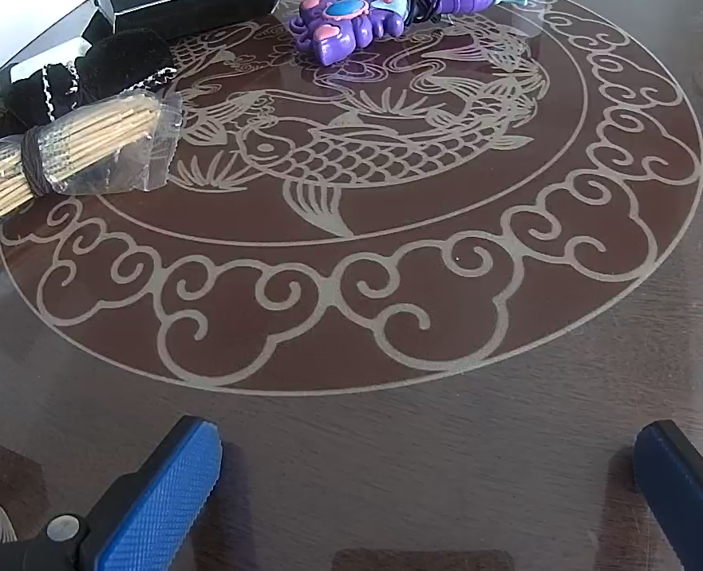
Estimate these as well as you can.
How much depth separates the spot at (658, 409) from the spot at (290, 173)? In inches, please.

~2.6 in

Tell me if the spot at (261, 191) is farther away than the spot at (290, 400). Answer yes or no.

yes

From where the camera stands, is the spot at (155, 229) or the spot at (441, 532) closer?

the spot at (441, 532)

What's the z-distance of the spot at (294, 229) from the camera? In inches, please.

~6.1 in

Roughly how far is the spot at (294, 229) from the spot at (261, 191) in the actual scene? In inches, please.

~0.9 in

Could you work out the distance between the spot at (290, 173) and the spot at (290, 400)? In inches, please.

~3.3 in

